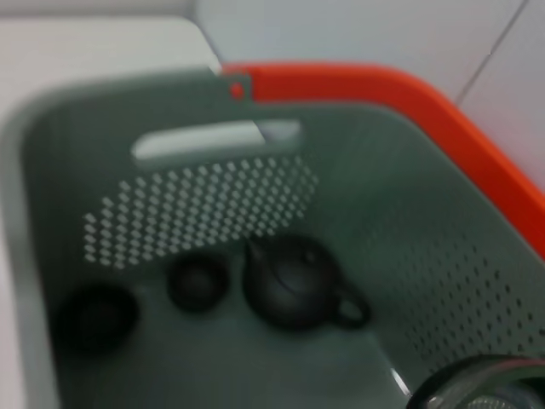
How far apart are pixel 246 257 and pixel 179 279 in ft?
0.189

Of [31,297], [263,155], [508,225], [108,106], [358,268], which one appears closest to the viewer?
[31,297]

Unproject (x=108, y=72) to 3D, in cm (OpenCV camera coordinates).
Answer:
(-18.0, -14.2, 55.3)

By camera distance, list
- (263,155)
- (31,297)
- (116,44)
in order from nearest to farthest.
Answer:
1. (31,297)
2. (263,155)
3. (116,44)

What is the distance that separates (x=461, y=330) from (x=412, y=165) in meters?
0.115

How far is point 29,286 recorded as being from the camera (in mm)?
199

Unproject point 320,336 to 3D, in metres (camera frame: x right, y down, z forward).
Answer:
(0.034, 0.103, 0.410)

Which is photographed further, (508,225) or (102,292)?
(102,292)

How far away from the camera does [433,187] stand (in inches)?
13.45

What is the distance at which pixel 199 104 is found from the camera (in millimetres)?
290

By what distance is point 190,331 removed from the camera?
38.5cm

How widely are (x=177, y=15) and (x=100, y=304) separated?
1.393 feet

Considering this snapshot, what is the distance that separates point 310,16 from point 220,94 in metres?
0.236

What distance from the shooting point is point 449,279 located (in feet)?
1.141

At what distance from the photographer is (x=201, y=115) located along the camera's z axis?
29.7cm

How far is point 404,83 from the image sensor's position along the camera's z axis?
33.1cm

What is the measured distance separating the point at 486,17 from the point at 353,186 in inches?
5.63

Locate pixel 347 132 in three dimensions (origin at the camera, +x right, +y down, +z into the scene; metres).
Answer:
(0.048, -0.051, 0.357)

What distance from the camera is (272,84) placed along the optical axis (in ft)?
0.990

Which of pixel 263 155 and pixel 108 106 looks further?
pixel 263 155

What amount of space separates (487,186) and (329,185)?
122 millimetres

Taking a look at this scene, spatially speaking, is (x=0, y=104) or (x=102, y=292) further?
(x=0, y=104)

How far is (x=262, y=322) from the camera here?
40.5 cm
